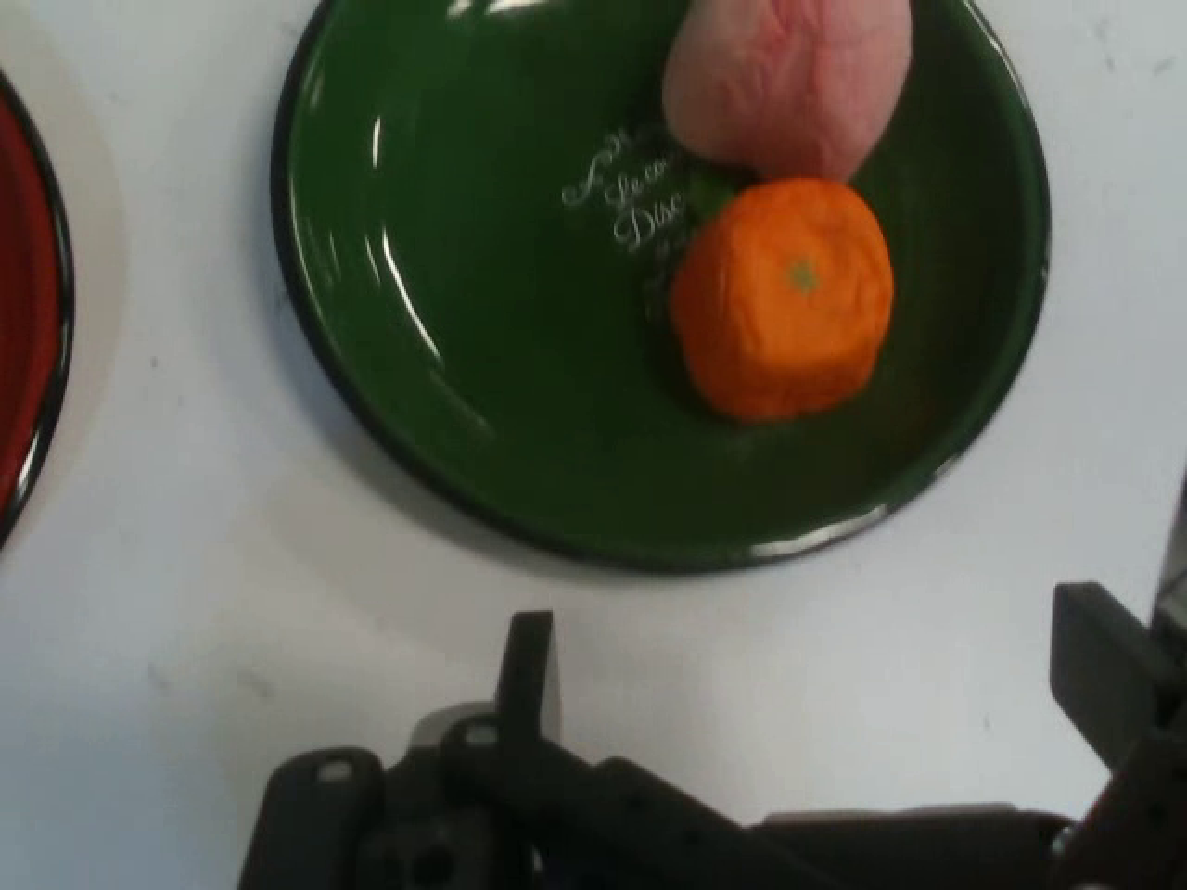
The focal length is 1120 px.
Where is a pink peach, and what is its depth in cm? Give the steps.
Position in the image: (789, 73)
Edge pixels: (664, 89), (900, 89)
Span in pixels = 900 - 664 = 236 px
Physical span ≈ 6.7 cm
Depth = focal length · physical span / span in pixels = 1120 · 6.7 / 236 = 31.8 cm
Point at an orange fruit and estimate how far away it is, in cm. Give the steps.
Position in the image: (785, 299)
Edge pixels: (753, 186), (813, 412)
Span in pixels = √((813 - 753)² + (412 - 186)²) = 234 px
Physical span ≈ 6.8 cm
Depth = focal length · physical span / span in pixels = 1120 · 6.8 / 234 = 32.5 cm
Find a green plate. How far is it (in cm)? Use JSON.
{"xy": [485, 223], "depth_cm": 34.3}
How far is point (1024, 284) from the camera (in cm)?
32.7
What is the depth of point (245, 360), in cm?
32.7
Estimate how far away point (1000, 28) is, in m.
0.38
